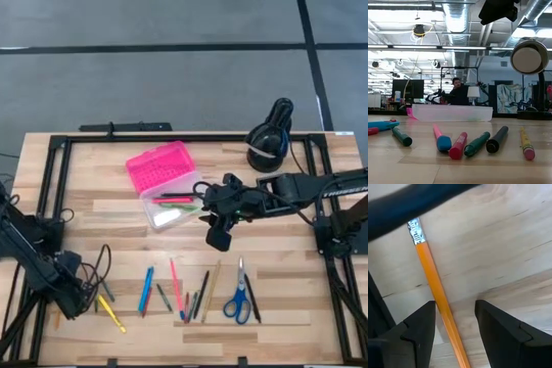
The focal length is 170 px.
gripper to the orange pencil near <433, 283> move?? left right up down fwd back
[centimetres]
left 1.6 centimeters; up 1.8 centimeters; back 0.1 centimeters
